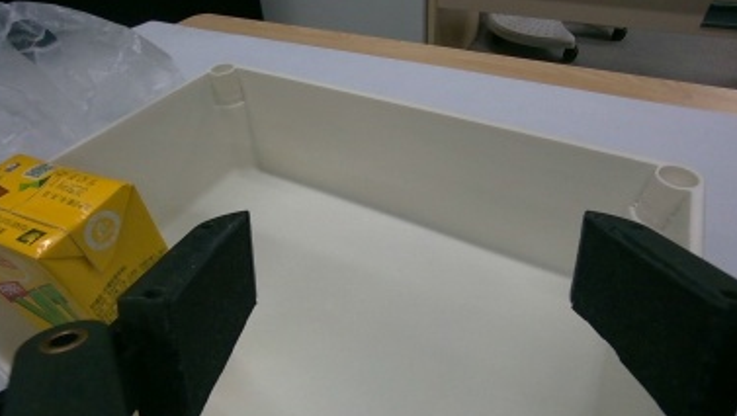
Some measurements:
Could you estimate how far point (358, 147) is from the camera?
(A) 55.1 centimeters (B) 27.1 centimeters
(B)
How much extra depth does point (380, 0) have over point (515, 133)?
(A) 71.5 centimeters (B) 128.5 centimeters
(B)
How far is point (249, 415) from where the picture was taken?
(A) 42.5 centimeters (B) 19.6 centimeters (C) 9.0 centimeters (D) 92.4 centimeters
(B)
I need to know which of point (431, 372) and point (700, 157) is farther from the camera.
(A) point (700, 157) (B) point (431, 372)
(A)
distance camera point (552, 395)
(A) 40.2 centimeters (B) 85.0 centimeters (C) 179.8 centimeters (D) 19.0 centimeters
(D)
